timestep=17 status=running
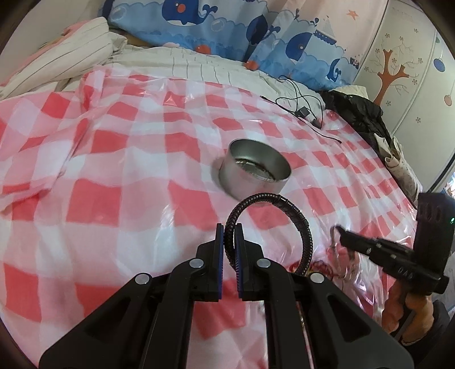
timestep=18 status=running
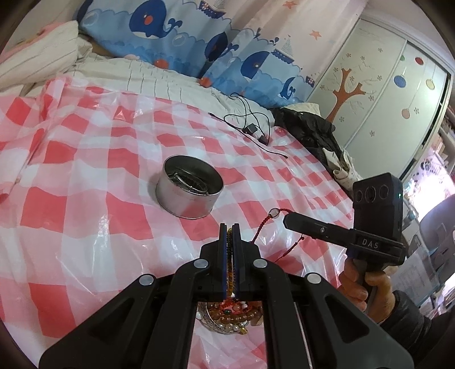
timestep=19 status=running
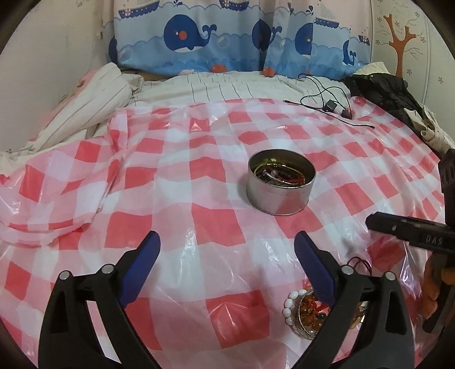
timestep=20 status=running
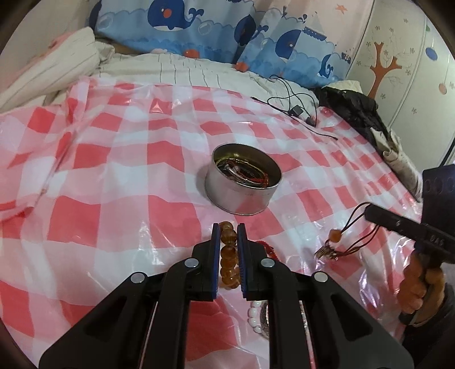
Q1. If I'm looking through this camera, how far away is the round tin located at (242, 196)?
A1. The round tin located at (242, 196) appears at a camera distance of 8.0 inches.

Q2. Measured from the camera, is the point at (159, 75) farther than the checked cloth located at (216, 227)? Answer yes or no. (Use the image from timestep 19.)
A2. yes

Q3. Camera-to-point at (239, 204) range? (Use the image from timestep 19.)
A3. The estimated depth of the point at (239, 204) from the camera is 9.3 inches.

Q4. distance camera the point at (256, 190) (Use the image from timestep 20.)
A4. The depth of the point at (256, 190) is 7.7 inches.

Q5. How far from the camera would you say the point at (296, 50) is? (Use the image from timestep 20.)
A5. Measured from the camera, the point at (296, 50) is 30.1 inches away.

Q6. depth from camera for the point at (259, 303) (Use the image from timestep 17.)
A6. The estimated depth of the point at (259, 303) from the camera is 5.5 inches.

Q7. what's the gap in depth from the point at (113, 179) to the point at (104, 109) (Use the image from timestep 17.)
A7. Relative to the point at (113, 179), the point at (104, 109) is further back by 3.1 inches.

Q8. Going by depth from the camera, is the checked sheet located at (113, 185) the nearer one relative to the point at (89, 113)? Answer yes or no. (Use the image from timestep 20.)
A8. yes

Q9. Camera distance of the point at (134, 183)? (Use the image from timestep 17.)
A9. Relative to the camera, the point at (134, 183) sits at a depth of 6.7 inches.

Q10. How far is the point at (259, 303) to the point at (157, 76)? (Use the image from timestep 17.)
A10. The estimated distance from the point at (157, 76) to the point at (259, 303) is 21.1 inches.

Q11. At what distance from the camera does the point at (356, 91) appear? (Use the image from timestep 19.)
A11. The camera's distance to the point at (356, 91) comes out to 22.3 inches.

